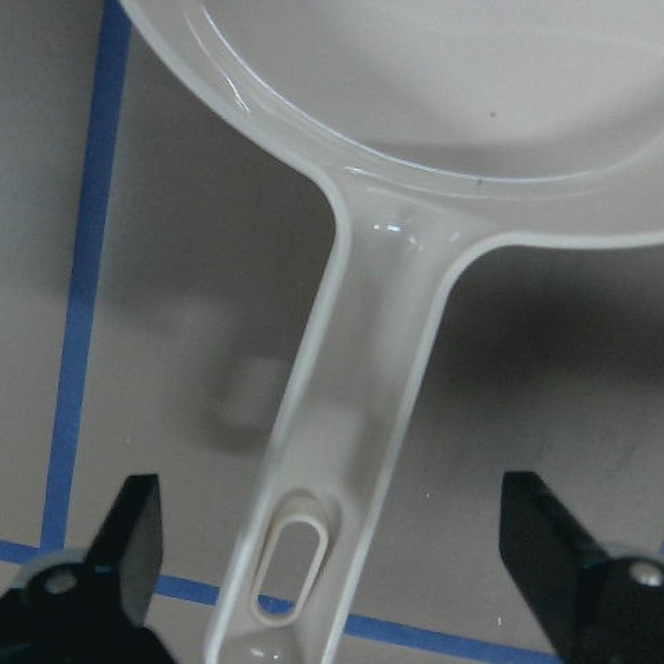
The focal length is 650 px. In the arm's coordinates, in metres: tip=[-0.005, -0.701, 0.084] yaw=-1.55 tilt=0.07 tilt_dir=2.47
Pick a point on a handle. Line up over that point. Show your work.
Handle: at (401, 252)
Where the gripper would land: (331, 464)
Gap right in the image ≈ 0.019 m
Gap up in the image ≈ 0.053 m
Image right, in the arm's axes = (cos(yaw), sin(yaw)) = (cos(-1.55), sin(-1.55)) = (0.021, -1.000)
Image up, in the arm's axes = (-sin(yaw), cos(yaw)) = (1.000, 0.021)
Move = gap right · image right + gap up · image up = 0.019 · (0.021, -1.000) + 0.053 · (1.000, 0.021) = (0.053, -0.018) m
Goal = tip + move = (-0.005, -0.701) + (0.053, -0.018) = (0.048, -0.719) m
Length of the move = √(0.053² + (-0.018)²) = 0.056 m
Already lined up (within 0.02 m)? 0.056 ≥ 0.02, so no
